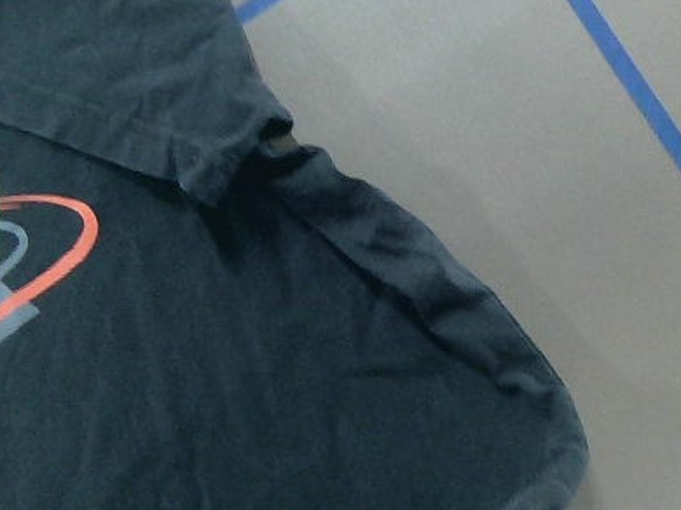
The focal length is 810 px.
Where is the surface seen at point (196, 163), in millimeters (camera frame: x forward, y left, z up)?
(401, 70, 45)

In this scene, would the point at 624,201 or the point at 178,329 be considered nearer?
the point at 624,201

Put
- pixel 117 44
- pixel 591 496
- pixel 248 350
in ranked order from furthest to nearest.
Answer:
pixel 117 44, pixel 248 350, pixel 591 496

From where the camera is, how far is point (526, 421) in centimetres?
36.0

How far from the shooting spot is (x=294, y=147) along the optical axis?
39.3cm

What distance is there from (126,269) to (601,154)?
0.788 feet

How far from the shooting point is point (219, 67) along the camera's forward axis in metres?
0.397

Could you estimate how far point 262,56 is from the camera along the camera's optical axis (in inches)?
16.38

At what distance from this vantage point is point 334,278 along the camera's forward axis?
0.389m

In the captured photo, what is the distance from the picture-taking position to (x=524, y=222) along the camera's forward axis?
377 mm

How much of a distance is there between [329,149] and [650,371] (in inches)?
7.27

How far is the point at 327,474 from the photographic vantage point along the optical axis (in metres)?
0.380

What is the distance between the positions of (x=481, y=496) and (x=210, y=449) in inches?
5.16

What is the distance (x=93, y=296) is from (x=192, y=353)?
0.062 m

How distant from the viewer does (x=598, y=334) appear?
1.192 feet

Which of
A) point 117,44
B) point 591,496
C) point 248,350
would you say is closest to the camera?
point 591,496

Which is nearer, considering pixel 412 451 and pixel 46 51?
pixel 412 451

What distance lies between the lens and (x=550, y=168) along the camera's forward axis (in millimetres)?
377

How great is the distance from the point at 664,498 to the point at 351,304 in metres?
0.165

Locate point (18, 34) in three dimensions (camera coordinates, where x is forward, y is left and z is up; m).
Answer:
(0.444, 0.172, 0.118)

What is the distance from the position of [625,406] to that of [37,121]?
32.9cm

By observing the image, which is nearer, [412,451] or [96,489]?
[412,451]

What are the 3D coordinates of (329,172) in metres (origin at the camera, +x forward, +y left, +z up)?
(0.386, 0.005, 0.040)
